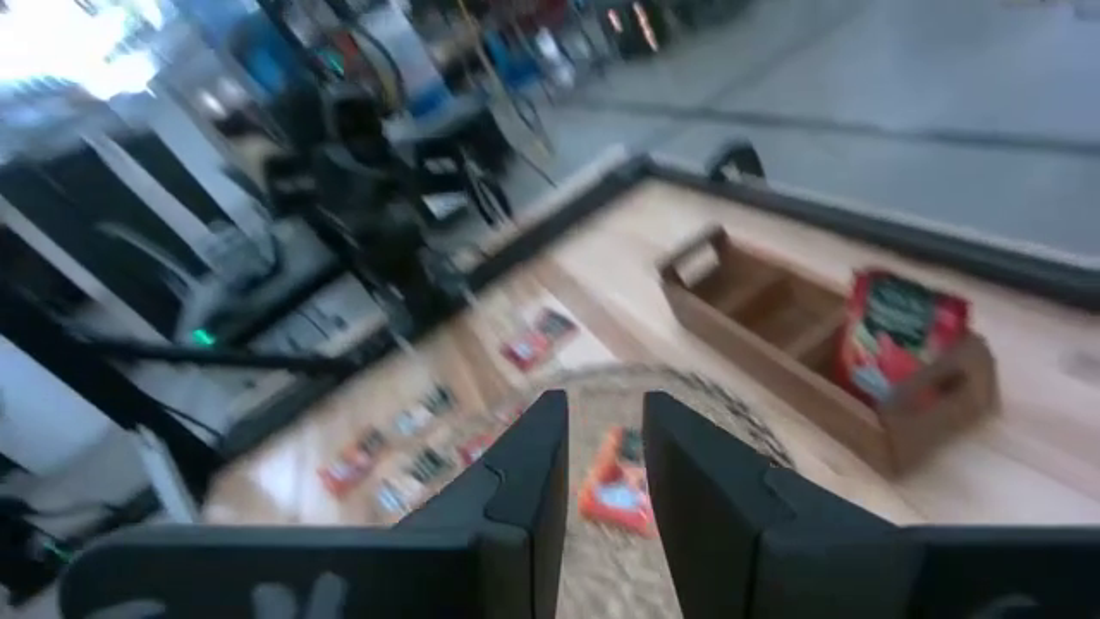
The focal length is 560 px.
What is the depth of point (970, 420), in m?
0.316
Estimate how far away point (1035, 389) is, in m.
0.320
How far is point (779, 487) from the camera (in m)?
0.068
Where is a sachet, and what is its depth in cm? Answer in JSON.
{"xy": [894, 327], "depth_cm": 32.8}
